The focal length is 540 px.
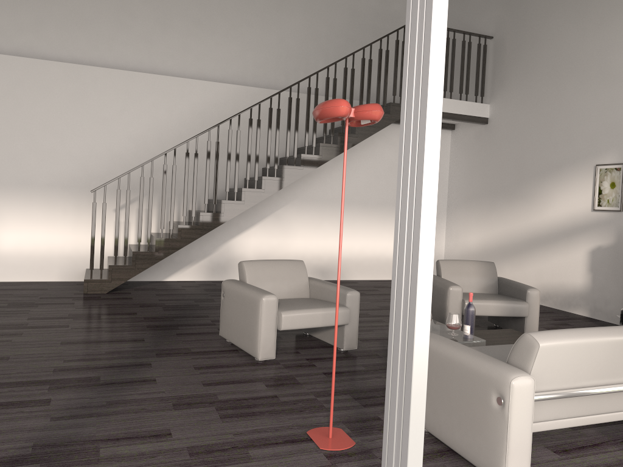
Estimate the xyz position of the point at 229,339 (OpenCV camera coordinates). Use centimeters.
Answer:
(-70, 109, 461)

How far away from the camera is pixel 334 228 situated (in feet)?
29.2

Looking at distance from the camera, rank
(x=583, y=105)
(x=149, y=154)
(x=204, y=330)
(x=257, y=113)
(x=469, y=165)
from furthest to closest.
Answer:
(x=469, y=165), (x=257, y=113), (x=149, y=154), (x=583, y=105), (x=204, y=330)

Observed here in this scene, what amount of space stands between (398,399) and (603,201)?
19.7ft

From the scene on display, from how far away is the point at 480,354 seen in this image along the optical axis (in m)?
2.71

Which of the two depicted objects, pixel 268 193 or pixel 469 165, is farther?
pixel 469 165

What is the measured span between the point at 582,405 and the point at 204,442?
1928 mm

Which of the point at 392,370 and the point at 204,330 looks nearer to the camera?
the point at 392,370

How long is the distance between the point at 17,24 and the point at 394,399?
27.9ft

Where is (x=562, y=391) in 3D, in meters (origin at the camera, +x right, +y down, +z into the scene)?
(1.20, 0.86, 2.58)

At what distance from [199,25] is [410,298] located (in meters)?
8.33

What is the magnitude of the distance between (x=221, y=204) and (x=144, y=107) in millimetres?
1926

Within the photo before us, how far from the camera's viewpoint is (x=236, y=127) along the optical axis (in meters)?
8.25

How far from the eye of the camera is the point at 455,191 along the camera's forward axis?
9473 millimetres

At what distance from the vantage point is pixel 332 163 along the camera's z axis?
8847mm

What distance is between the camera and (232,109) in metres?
8.22

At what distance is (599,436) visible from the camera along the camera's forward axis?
3108 mm

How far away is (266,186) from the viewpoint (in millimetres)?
7430

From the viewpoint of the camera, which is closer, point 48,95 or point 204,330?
point 204,330

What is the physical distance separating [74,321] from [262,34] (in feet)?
19.8

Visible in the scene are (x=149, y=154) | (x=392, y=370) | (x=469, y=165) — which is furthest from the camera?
(x=469, y=165)

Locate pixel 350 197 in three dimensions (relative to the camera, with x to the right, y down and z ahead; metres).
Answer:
(0.64, -0.25, 8.99)

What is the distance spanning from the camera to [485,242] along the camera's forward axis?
8.69m
